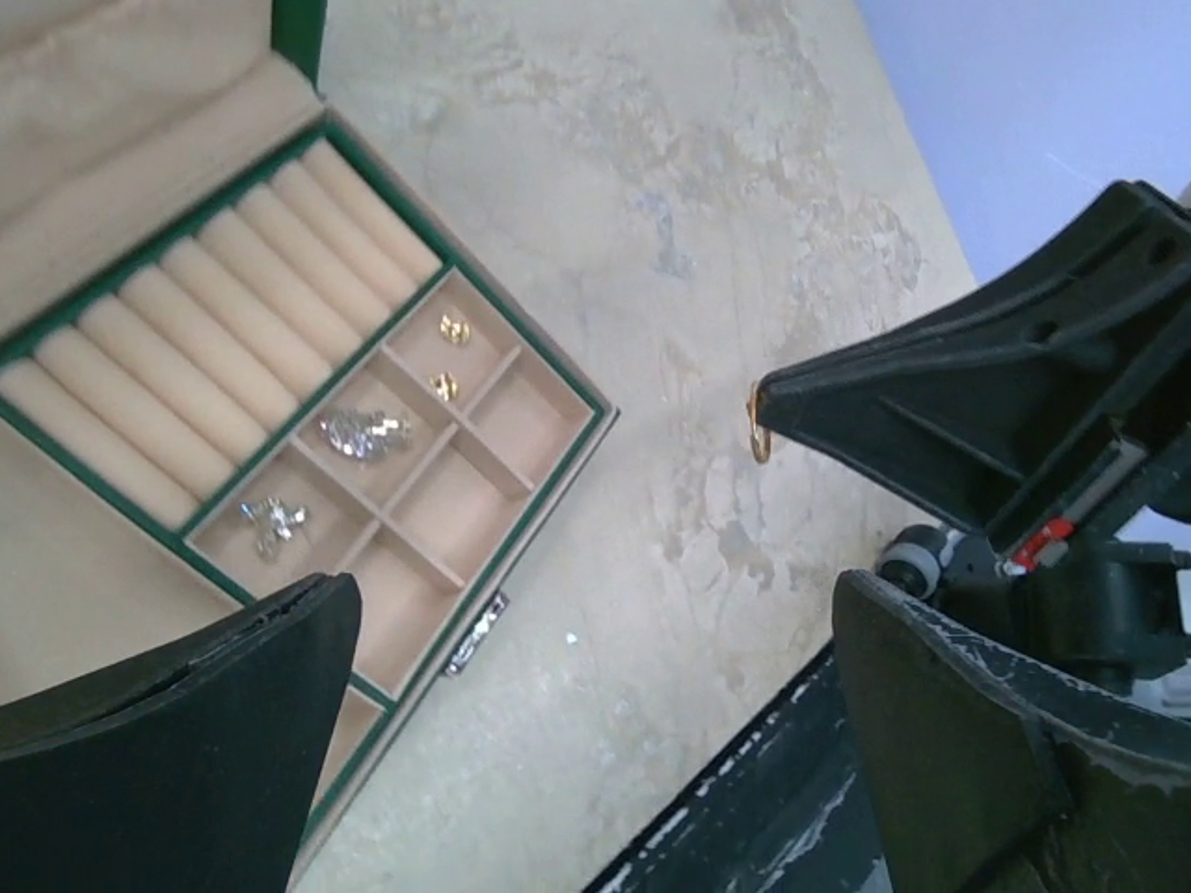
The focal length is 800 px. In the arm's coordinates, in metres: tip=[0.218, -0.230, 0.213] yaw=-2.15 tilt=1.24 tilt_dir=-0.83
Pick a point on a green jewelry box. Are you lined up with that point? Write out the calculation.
Green jewelry box: at (159, 283)
Where the gripper would land if lowered straight down: (292, 656)
Offset right in the image: about -0.070 m
Offset up in the image: about 0.106 m
Image right, in the arm's axes = (cos(yaw), sin(yaw)) = (cos(-2.15), sin(-2.15)) = (-0.547, -0.837)
Image up, in the arm's axes = (-sin(yaw), cos(yaw)) = (0.837, -0.547)
Move = offset right * image right + offset up * image up = -0.070 * (-0.547, -0.837) + 0.106 * (0.837, -0.547) = (0.127, 0.001) m
Goal = tip + move = (0.218, -0.230) + (0.127, 0.001) = (0.345, -0.229) m
Length of the move = sqrt(0.127^2 + 0.001^2) = 0.127 m
Lined up (within 0.02 m)? 0.127 >= 0.02, so no
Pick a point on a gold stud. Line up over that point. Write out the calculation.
Gold stud: at (454, 326)
Where the gripper would land if lowered straight down: (292, 656)
Offset right in the image: about 0.032 m
Offset up in the image: about 0.127 m
Image right, in the arm's axes = (cos(yaw), sin(yaw)) = (cos(-2.15), sin(-2.15)) = (-0.547, -0.837)
Image up, in the arm's axes = (-sin(yaw), cos(yaw)) = (0.837, -0.547)
Move = offset right * image right + offset up * image up = 0.032 * (-0.547, -0.837) + 0.127 * (0.837, -0.547) = (0.089, -0.096) m
Goal = tip + move = (0.218, -0.230) + (0.089, -0.096) = (0.307, -0.326) m
Length of the move = sqrt(0.089^2 + (-0.096)^2) = 0.131 m
Lined up before the move (within 0.02 m)? 0.131 >= 0.02, so no
